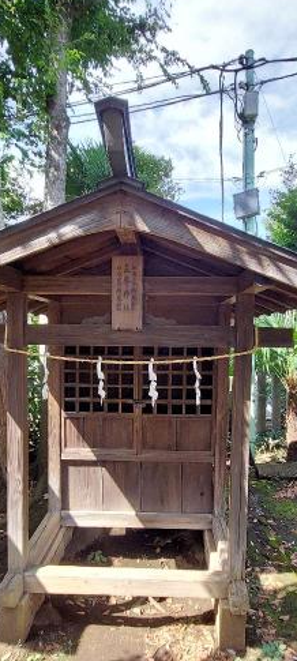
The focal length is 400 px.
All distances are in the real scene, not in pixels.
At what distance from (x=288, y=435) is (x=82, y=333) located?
16.8ft

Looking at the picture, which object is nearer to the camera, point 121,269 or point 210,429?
point 121,269

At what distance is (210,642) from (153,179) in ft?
39.7

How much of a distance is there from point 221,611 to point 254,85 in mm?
8086

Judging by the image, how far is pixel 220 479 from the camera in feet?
13.1

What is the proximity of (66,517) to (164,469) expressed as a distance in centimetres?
112

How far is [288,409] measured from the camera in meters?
6.72

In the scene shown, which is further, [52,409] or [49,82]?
[49,82]

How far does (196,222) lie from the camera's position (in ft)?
8.25

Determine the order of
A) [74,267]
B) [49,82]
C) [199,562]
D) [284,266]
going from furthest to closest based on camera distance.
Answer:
[49,82], [199,562], [74,267], [284,266]

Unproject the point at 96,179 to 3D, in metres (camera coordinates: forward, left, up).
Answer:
(10.27, 1.30, 3.69)

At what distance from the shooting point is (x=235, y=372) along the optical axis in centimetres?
292

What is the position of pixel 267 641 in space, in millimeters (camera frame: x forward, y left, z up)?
(2936, -917, -2391)

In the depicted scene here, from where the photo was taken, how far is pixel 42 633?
302cm

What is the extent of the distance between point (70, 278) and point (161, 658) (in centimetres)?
288

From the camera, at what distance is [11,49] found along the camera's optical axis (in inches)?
261

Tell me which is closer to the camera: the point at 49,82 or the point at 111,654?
the point at 111,654

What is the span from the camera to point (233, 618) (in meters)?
2.82

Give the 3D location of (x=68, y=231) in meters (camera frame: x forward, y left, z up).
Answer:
(2.57, 0.50, 0.61)

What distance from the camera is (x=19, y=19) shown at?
634cm

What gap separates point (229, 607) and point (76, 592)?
3.68ft

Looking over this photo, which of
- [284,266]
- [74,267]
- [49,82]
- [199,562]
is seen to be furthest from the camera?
[49,82]

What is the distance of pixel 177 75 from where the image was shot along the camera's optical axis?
8933mm
